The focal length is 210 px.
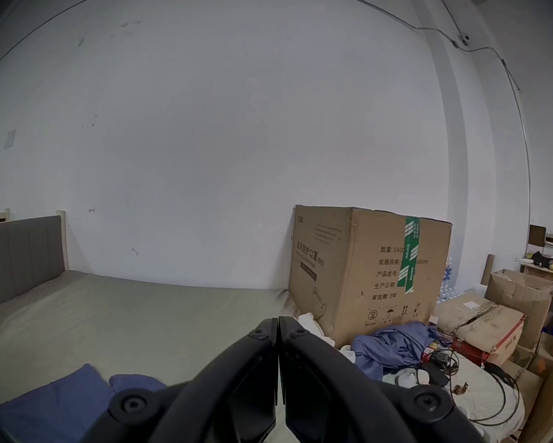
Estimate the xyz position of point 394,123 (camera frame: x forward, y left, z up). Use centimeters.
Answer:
(126.3, -86.7, 73.7)

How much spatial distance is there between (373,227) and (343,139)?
822mm

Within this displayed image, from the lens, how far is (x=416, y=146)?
131.6 centimetres

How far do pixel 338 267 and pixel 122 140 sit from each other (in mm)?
1315

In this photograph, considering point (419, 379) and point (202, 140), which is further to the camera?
point (202, 140)

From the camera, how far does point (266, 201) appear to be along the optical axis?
1141 mm

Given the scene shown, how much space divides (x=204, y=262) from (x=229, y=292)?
8.77 inches

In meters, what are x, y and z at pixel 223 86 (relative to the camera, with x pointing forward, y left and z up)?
(1.039, 0.319, 0.801)

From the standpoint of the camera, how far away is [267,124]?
110.6 cm

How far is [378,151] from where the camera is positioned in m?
1.25

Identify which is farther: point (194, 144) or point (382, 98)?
point (382, 98)

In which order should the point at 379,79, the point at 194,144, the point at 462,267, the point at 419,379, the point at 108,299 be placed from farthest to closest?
1. the point at 462,267
2. the point at 379,79
3. the point at 194,144
4. the point at 108,299
5. the point at 419,379

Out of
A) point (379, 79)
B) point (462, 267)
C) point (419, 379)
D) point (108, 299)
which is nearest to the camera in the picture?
point (419, 379)

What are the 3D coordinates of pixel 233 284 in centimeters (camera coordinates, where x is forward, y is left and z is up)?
(113.8, 25.2, -36.2)

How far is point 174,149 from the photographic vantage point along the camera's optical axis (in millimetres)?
1022

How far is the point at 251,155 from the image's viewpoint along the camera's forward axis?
110.5 cm

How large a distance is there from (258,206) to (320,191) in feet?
1.23

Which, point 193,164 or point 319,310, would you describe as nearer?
point 319,310

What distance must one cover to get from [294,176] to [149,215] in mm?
853

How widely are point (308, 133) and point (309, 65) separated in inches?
20.37

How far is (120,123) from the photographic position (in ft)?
3.06

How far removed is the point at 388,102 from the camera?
4.081 feet

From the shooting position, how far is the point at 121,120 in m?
0.93
